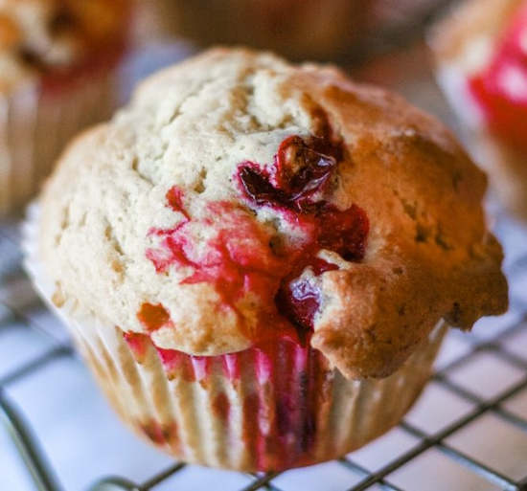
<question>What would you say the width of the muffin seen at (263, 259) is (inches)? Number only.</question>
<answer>2.9</answer>
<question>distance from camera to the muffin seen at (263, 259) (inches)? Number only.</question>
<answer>7.1</answer>
